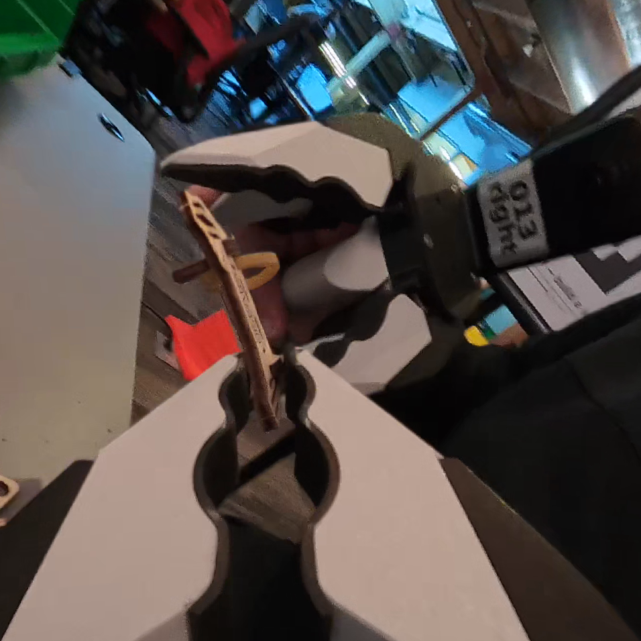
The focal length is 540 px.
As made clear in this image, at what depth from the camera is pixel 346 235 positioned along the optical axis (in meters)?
0.26

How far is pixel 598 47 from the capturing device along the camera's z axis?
4.60 m

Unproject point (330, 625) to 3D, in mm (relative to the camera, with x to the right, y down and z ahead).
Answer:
(1, 39, 64)

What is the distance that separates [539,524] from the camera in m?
0.25

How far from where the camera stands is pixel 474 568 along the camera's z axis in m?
0.07

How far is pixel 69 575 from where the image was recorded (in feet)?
0.21

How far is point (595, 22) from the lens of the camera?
4.49 metres

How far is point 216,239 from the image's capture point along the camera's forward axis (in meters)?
0.14

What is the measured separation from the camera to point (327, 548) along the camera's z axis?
73mm

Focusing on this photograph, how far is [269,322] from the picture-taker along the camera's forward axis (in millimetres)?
265
